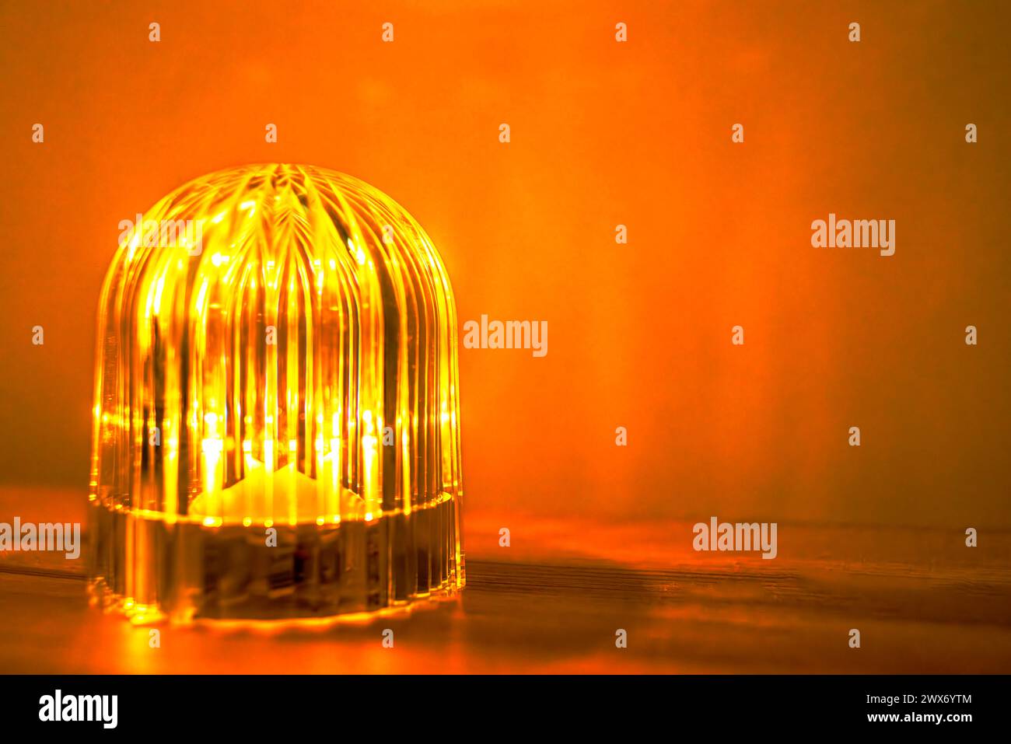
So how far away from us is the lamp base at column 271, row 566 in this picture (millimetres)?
327mm
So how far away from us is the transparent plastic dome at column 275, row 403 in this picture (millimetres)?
347mm
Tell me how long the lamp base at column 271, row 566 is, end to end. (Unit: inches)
3.0in
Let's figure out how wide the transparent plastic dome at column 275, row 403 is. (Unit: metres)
0.078m
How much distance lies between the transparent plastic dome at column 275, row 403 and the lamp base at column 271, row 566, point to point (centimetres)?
3.9cm
